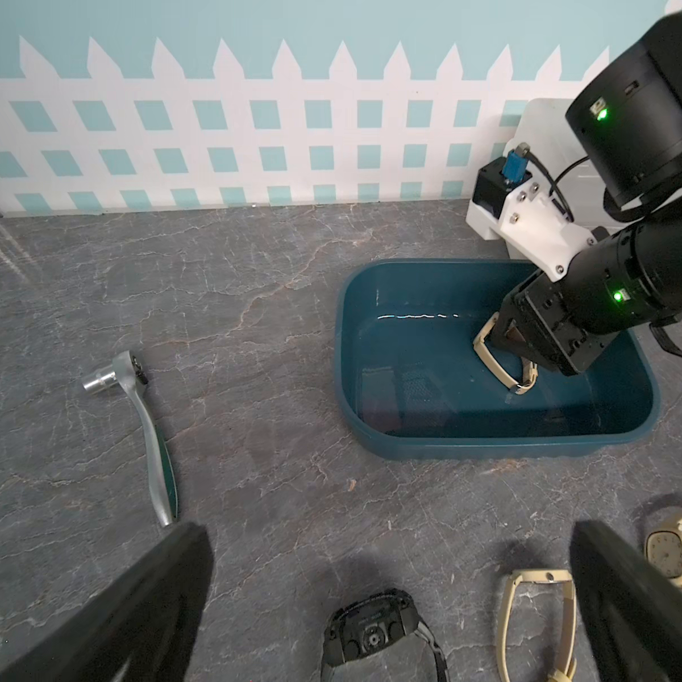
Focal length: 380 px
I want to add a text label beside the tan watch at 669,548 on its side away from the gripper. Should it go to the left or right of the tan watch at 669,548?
Right.
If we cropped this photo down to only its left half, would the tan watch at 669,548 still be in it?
No.
